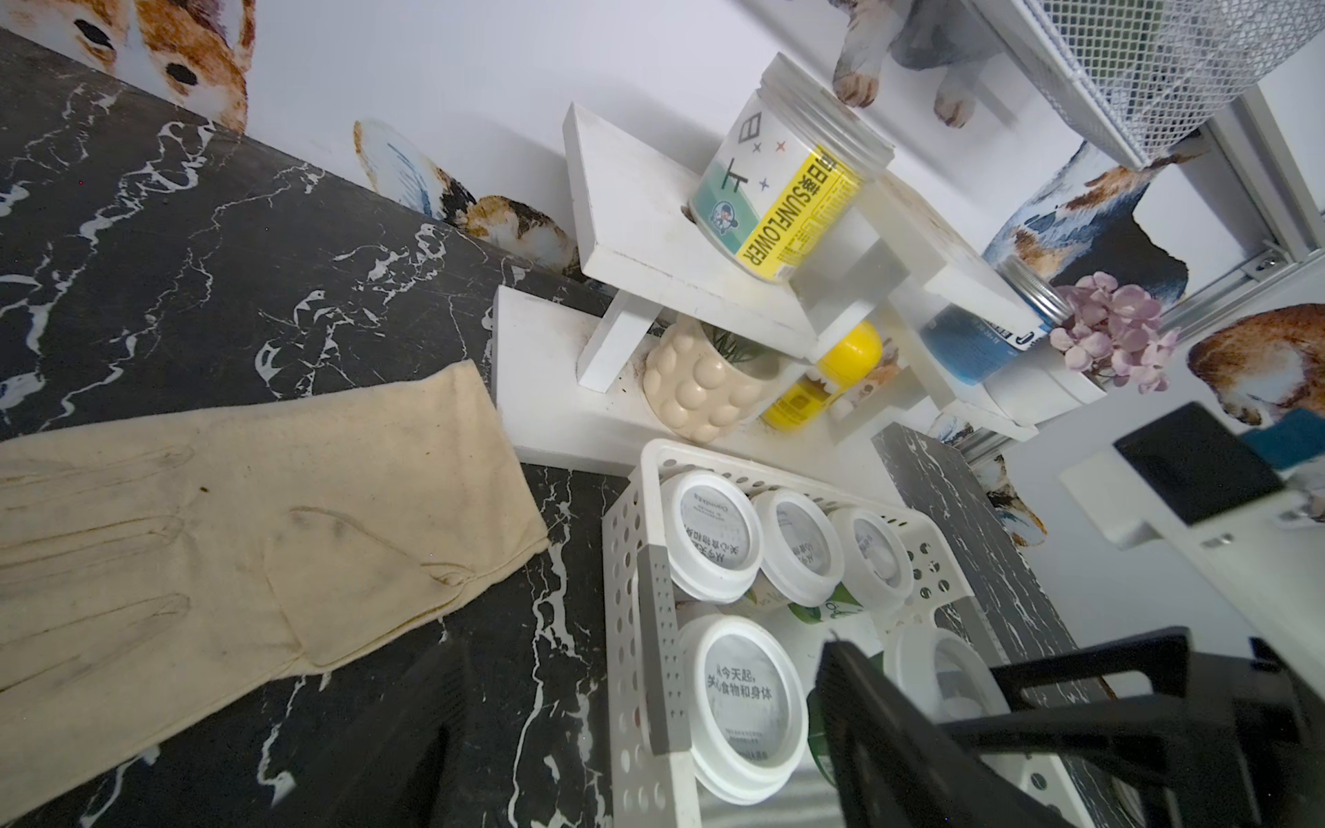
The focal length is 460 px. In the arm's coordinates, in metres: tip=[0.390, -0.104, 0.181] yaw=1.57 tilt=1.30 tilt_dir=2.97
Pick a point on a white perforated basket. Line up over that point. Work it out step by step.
White perforated basket: pixel (655, 797)
Spot straight below the gripper: (459, 779)
Error right in the picture ≈ 0.072 m
Error up in the picture ≈ -0.006 m
Picture right, in the arm's axes = (cos(yaw), sin(yaw)) = (cos(1.57), sin(1.57)) = (0.001, 1.000)
Picture up, in the arm's axes = (-sin(yaw), cos(yaw)) = (-1.000, 0.001)
Move = error right * picture right + error up * picture up = 0.072 * (0.001, 1.000) + (-0.006) * (-1.000, 0.001) = (0.006, 0.072) m
Goal = tip + move = (0.390, -0.104) + (0.006, 0.072) = (0.396, -0.032) m
Distance to move = sqrt(0.006^2 + 0.072^2) = 0.072 m
Lined up already (within 0.02 m)? 0.072 >= 0.02, so no
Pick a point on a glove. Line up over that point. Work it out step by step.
Glove: pixel (223, 547)
Spot straight below the gripper: (459, 779)
Error right in the picture ≈ -0.114 m
Error up in the picture ≈ 0.066 m
Picture right, in the arm's axes = (cos(yaw), sin(yaw)) = (cos(1.57), sin(1.57)) = (0.001, 1.000)
Picture up, in the arm's axes = (-sin(yaw), cos(yaw)) = (-1.000, 0.001)
Move = error right * picture right + error up * picture up = -0.114 * (0.001, 1.000) + 0.066 * (-1.000, 0.001) = (-0.066, -0.114) m
Goal = tip + move = (0.390, -0.104) + (-0.066, -0.114) = (0.324, -0.218) m
Distance to move = sqrt((-0.066)^2 + (-0.114)^2) = 0.132 m
Lined up already (within 0.02 m)? 0.132 >= 0.02, so no
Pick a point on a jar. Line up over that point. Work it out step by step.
Jar: pixel (798, 156)
Spot straight below the gripper: (459, 779)
Error right in the picture ≈ 0.058 m
Error up in the picture ≈ 0.221 m
Picture right, in the arm's axes = (cos(yaw), sin(yaw)) = (cos(1.57), sin(1.57)) = (0.001, 1.000)
Picture up, in the arm's axes = (-sin(yaw), cos(yaw)) = (-1.000, 0.001)
Move = error right * picture right + error up * picture up = 0.058 * (0.001, 1.000) + 0.221 * (-1.000, 0.001) = (-0.221, 0.058) m
Goal = tip + move = (0.390, -0.104) + (-0.221, 0.058) = (0.169, -0.046) m
Distance to move = sqrt((-0.221)^2 + 0.058^2) = 0.228 m
Lined up already (within 0.02 m)? 0.228 >= 0.02, so no
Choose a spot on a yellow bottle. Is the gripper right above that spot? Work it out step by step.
Yellow bottle: pixel (853, 357)
Spot straight below the gripper: (459, 779)
Error right in the picture ≈ 0.244 m
Error up in the picture ≈ 0.288 m
Picture right, in the arm's axes = (cos(yaw), sin(yaw)) = (cos(1.57), sin(1.57)) = (0.001, 1.000)
Picture up, in the arm's axes = (-sin(yaw), cos(yaw)) = (-1.000, 0.001)
Move = error right * picture right + error up * picture up = 0.244 * (0.001, 1.000) + 0.288 * (-1.000, 0.001) = (-0.288, 0.244) m
Goal = tip + move = (0.390, -0.104) + (-0.288, 0.244) = (0.102, 0.140) m
Distance to move = sqrt((-0.288)^2 + 0.244^2) = 0.377 m
Lined up (within 0.02 m)? 0.377 >= 0.02, so no
